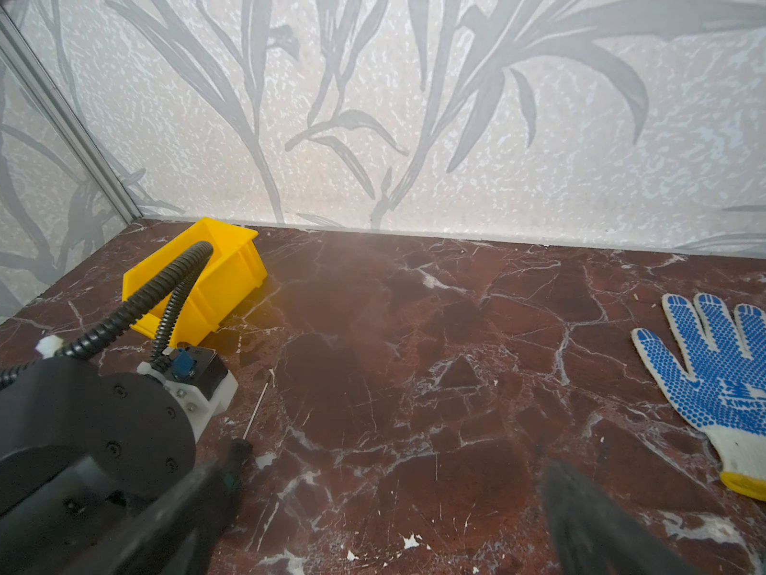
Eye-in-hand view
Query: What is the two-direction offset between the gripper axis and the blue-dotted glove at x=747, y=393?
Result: right by 35.0 cm, down by 13.1 cm
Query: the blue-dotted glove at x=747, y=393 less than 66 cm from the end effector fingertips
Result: yes
